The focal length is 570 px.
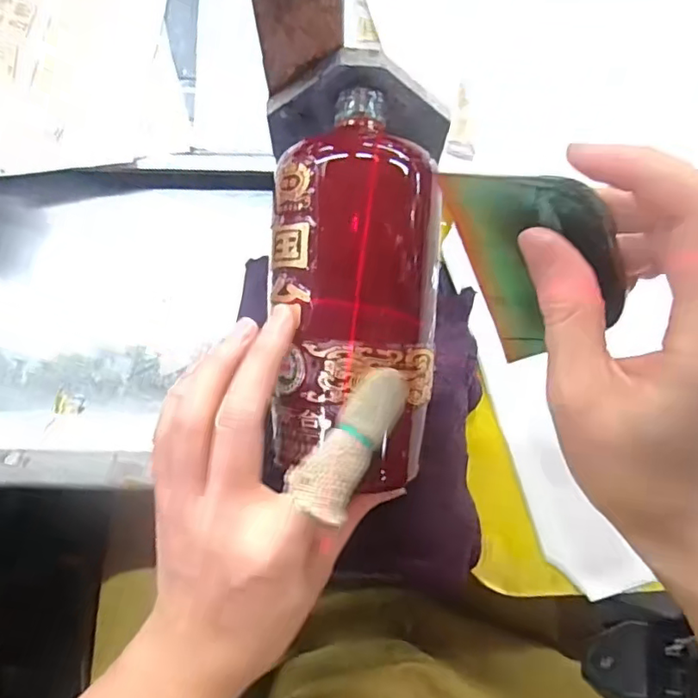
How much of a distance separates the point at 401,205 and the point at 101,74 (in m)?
0.272

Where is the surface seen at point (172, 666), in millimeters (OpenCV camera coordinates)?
(-76, 137, 244)

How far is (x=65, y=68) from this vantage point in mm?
399

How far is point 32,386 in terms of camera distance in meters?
0.361

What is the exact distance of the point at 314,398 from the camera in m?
0.254

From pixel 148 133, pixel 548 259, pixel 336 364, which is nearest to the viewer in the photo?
pixel 548 259

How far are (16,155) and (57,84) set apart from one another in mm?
66

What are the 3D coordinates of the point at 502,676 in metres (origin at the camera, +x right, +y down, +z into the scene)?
(0.112, 0.239, 0.415)

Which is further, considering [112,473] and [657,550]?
[112,473]

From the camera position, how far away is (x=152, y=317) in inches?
23.15

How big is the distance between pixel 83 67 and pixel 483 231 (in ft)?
1.110

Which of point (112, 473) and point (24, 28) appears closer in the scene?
point (112, 473)

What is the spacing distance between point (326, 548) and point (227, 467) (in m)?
0.073

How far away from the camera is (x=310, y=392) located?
0.254 metres

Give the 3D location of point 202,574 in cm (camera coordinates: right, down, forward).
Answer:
(-6.1, 9.4, 23.6)

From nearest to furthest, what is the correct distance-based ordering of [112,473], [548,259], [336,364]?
[548,259] < [336,364] < [112,473]

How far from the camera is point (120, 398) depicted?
1.179ft

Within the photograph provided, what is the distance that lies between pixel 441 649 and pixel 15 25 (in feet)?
1.788

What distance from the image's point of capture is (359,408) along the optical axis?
24.3 cm

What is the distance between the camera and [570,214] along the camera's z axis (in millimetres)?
192

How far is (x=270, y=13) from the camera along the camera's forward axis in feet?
0.822

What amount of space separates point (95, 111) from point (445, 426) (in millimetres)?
317

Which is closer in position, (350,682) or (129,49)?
(350,682)
